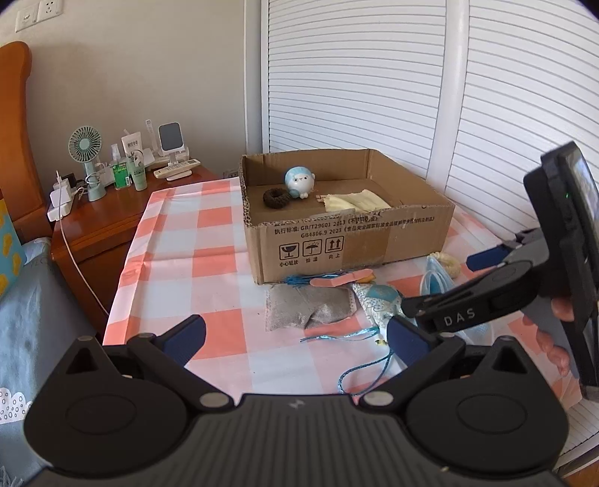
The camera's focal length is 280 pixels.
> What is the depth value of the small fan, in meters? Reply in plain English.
Looks like 0.546 meters.
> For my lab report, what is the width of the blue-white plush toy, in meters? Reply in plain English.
I'd say 0.046 meters.
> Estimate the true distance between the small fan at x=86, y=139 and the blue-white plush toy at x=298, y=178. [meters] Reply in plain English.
Around 0.613 meters.
